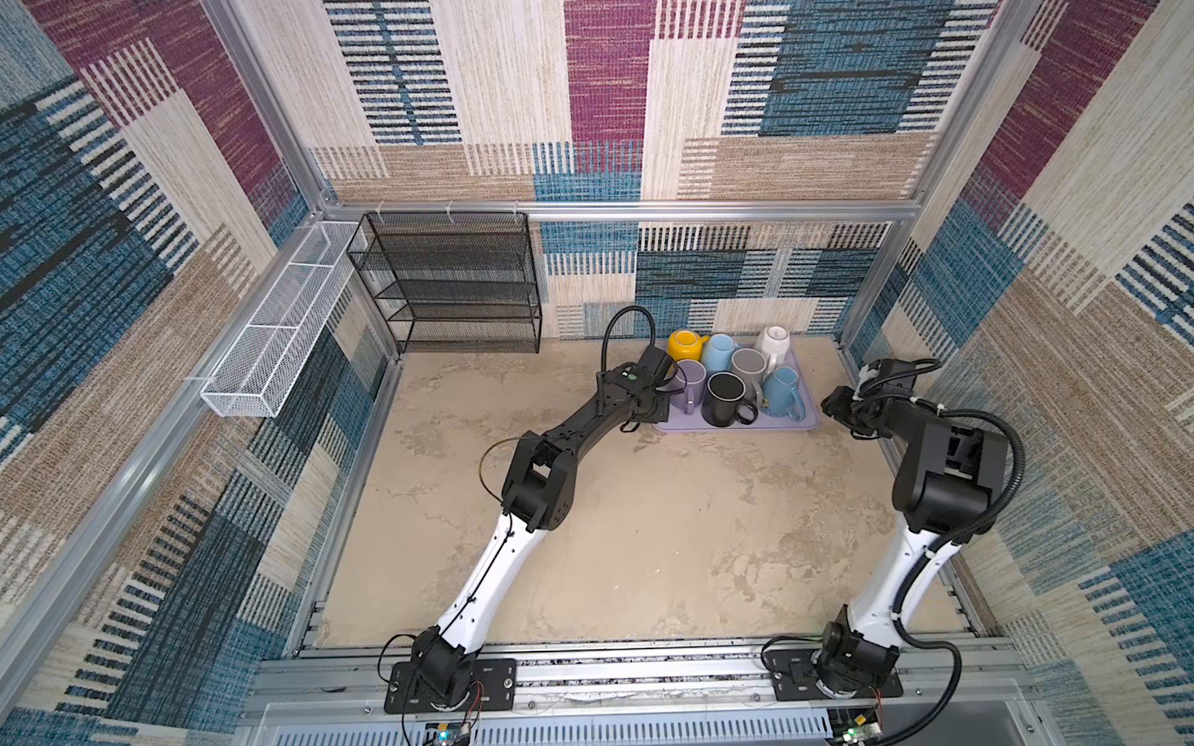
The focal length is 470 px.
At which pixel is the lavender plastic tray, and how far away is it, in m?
(676, 421), 1.079 m
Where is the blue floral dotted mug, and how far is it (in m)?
(782, 398), 1.031 m
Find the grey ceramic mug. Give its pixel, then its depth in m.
(750, 363), 1.039 m
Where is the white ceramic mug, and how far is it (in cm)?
(775, 338), 108.9 cm
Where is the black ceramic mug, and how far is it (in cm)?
(723, 398), 98.8 cm
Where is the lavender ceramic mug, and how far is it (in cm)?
(688, 400), 103.3 cm
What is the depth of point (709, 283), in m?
1.15
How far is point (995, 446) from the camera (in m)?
0.56
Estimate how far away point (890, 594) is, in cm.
61.5
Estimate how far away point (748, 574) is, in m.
0.86
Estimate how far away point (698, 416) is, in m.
1.08
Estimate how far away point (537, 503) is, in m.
0.68
